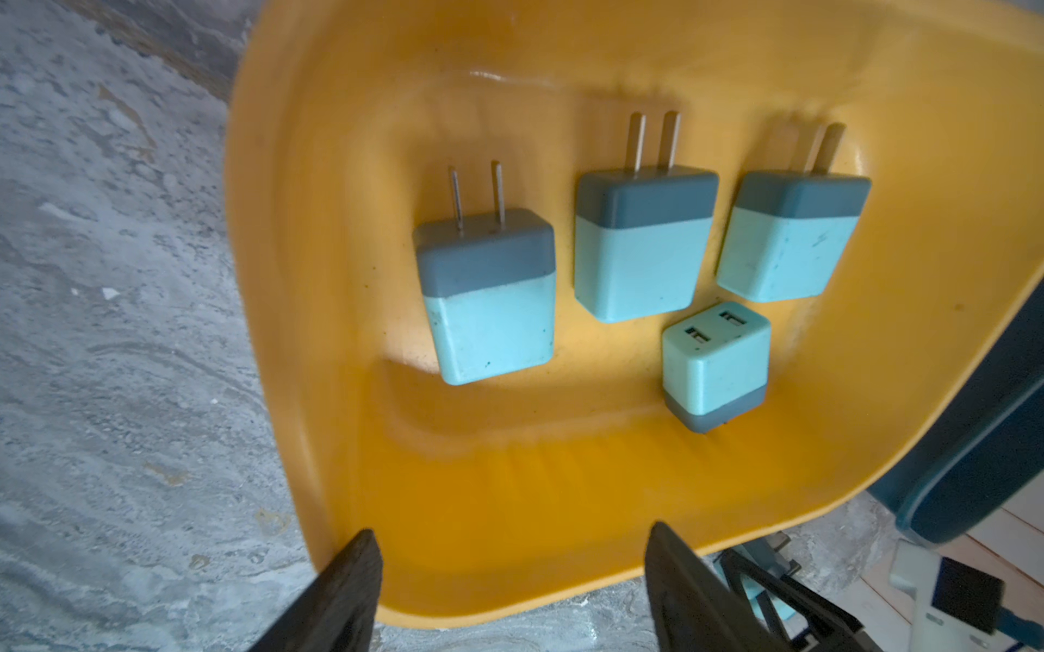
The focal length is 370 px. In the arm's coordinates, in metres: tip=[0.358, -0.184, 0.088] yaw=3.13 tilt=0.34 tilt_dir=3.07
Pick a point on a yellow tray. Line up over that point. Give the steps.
Yellow tray: at (513, 481)
Going straight down, the gripper lands at: (458, 386)
Gap right in the image ≈ 0.016 m
Gap up in the image ≈ -0.036 m
Image right, in the arm's axes = (cos(yaw), sin(yaw)) = (cos(3.13), sin(3.13)) = (-1.000, 0.012)
Image up, in the arm's axes = (-sin(yaw), cos(yaw)) = (-0.012, -1.000)
Move = gap right × image right + gap up × image up = 0.016 × (-1.000, 0.012) + (-0.036) × (-0.012, -1.000) = (-0.016, 0.036) m
Target = tip + move = (0.358, -0.184) + (-0.016, 0.036) = (0.342, -0.148) m
Distance to move = √((-0.016)² + 0.036²) = 0.039 m
Lined up already (within 0.02 m)? 0.039 ≥ 0.02, so no
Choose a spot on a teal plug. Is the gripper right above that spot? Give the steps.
Teal plug: at (715, 347)
Going straight down, the gripper lands at: (458, 386)
Gap right in the image ≈ 0.107 m
Gap up in the image ≈ 0.010 m
Image right, in the arm's axes = (cos(yaw), sin(yaw)) = (cos(3.13), sin(3.13)) = (-1.000, 0.012)
Image up, in the arm's axes = (-sin(yaw), cos(yaw)) = (-0.012, -1.000)
Move = gap right × image right + gap up × image up = 0.107 × (-1.000, 0.012) + 0.010 × (-0.012, -1.000) = (-0.107, -0.009) m
Target = tip + move = (0.358, -0.184) + (-0.107, -0.009) = (0.251, -0.193) m
Distance to move = √((-0.107)² + (-0.009)²) = 0.107 m
Lined up (within 0.02 m)? 0.107 ≥ 0.02, so no
